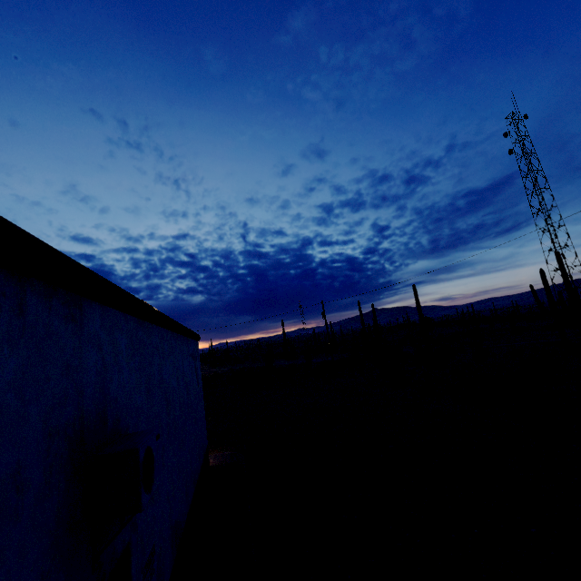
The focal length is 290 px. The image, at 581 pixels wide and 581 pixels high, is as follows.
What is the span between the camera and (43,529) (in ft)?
6.35

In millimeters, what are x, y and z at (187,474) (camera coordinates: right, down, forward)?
(-2423, 4323, 6832)

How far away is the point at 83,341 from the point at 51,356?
0.52m

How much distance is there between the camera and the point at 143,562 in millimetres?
3584

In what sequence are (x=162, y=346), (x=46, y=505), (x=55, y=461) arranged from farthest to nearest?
(x=162, y=346), (x=55, y=461), (x=46, y=505)

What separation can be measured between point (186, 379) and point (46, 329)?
6.48 m

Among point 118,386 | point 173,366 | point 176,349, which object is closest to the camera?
point 118,386

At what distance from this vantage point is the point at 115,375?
3.39 metres

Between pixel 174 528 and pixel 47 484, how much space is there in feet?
14.1

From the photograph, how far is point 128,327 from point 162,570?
12.0ft

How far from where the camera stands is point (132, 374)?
396 cm

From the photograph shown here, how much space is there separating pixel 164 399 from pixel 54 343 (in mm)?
3658

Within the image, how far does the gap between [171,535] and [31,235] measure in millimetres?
5366

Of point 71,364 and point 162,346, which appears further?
point 162,346

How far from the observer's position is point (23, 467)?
182 centimetres

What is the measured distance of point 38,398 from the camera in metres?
2.04

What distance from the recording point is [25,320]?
6.56 feet

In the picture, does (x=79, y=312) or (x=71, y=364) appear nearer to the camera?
(x=71, y=364)

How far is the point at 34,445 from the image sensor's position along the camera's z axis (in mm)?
1940

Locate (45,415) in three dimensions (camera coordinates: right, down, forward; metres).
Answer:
(-1.76, 0.90, 2.09)

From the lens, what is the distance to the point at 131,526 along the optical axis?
3338 mm

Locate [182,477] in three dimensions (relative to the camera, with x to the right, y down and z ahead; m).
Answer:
(-2.33, 4.00, 6.23)

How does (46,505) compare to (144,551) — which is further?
(144,551)
